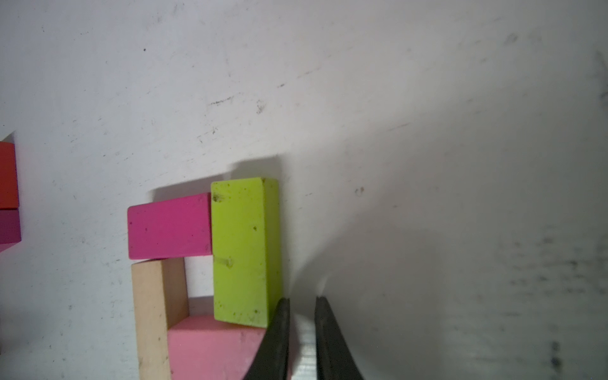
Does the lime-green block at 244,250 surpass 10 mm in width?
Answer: yes
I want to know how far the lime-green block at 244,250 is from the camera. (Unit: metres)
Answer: 0.096
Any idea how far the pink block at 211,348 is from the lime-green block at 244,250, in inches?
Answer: 1.9
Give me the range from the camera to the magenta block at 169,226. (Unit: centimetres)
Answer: 11.2
